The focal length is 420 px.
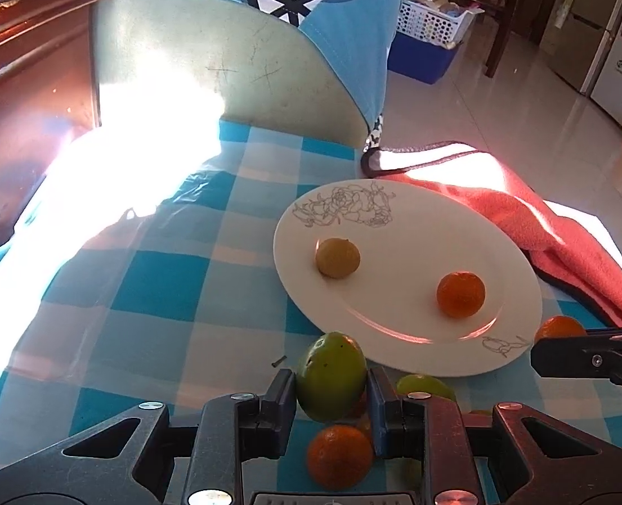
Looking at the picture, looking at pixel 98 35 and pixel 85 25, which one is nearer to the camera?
pixel 85 25

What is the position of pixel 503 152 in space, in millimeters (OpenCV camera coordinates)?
(677, -366, 1354)

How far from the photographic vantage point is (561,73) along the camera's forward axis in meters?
2.708

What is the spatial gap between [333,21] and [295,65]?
0.061 meters

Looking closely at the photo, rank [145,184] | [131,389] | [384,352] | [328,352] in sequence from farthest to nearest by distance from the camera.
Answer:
1. [145,184]
2. [384,352]
3. [131,389]
4. [328,352]

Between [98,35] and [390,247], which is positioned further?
[98,35]

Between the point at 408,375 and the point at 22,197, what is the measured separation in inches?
13.58

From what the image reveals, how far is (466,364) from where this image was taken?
9.28 inches

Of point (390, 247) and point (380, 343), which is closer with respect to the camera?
point (380, 343)

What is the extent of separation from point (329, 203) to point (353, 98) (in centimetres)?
14.7

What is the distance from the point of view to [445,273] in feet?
1.026

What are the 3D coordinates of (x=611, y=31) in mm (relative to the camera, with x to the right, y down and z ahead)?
(2079, -1618, 2101)

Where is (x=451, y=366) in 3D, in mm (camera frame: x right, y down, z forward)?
(84, 68, 234)

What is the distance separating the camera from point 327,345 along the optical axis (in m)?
0.152

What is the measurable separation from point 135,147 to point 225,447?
38.9 centimetres

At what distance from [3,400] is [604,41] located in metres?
3.390

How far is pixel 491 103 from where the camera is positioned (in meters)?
1.735

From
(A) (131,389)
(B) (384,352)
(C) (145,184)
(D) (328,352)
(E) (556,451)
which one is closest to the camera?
(E) (556,451)

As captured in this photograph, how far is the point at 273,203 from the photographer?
358 mm

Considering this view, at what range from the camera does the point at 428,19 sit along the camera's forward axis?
1.521 meters

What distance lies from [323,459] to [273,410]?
0.295ft

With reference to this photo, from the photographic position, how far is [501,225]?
353mm

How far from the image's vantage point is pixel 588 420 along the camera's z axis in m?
0.229
